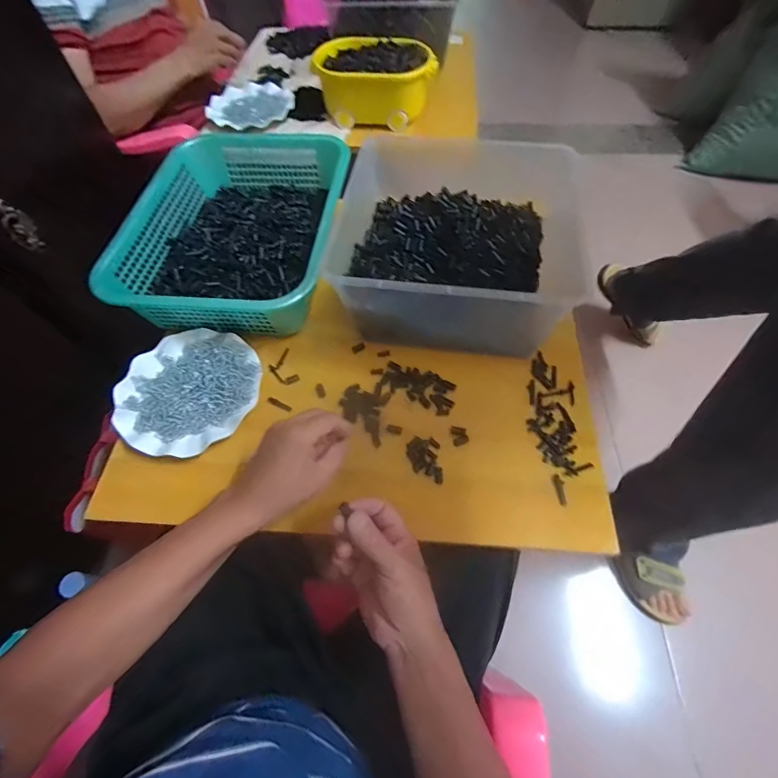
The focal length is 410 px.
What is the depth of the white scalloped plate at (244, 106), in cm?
91.7
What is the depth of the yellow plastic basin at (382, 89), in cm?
84.9
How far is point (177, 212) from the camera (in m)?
0.58
